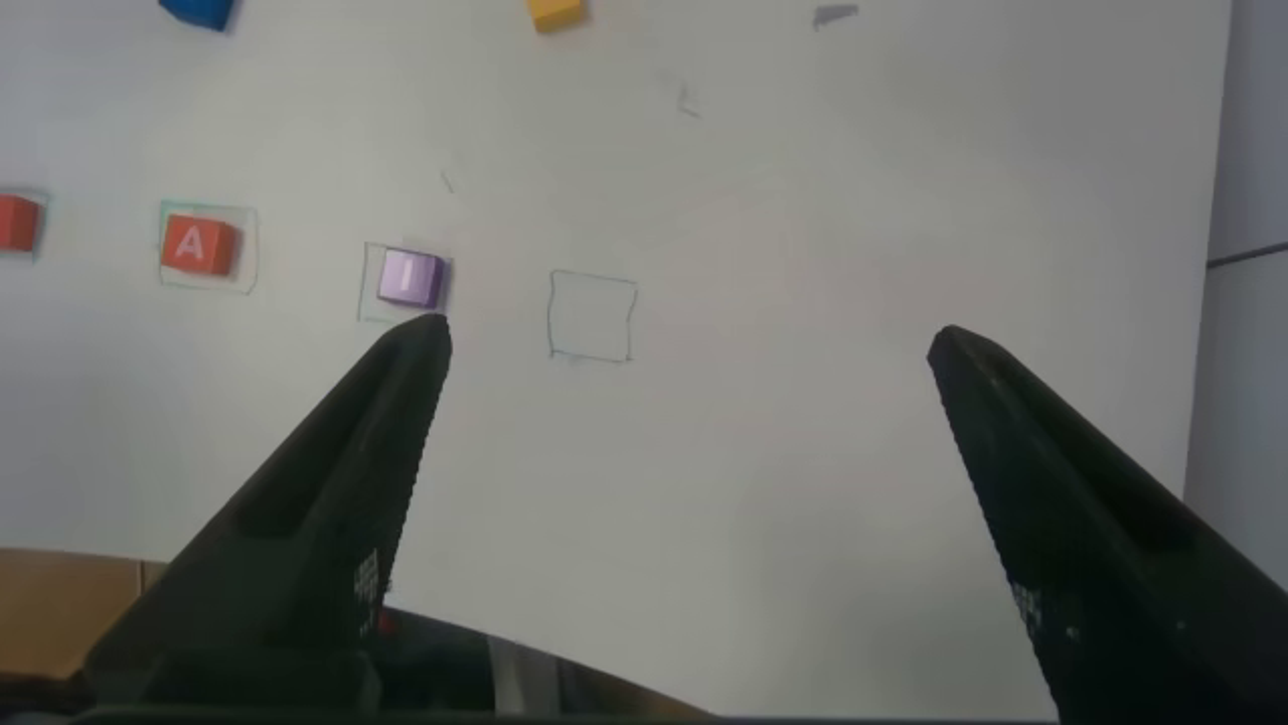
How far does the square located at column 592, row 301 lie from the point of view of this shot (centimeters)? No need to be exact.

That's 38 cm.

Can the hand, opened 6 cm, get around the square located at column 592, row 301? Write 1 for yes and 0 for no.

1

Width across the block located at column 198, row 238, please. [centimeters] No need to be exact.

It's about 3 cm across.

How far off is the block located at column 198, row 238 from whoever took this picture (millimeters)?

The block located at column 198, row 238 sits about 364 mm away.

